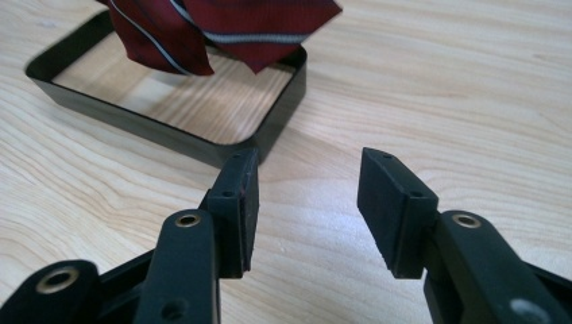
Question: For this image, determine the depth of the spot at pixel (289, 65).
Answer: about 22.2 cm

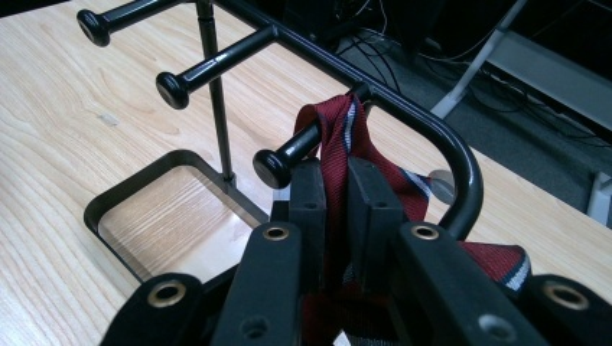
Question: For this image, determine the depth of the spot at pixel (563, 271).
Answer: about 30.6 cm

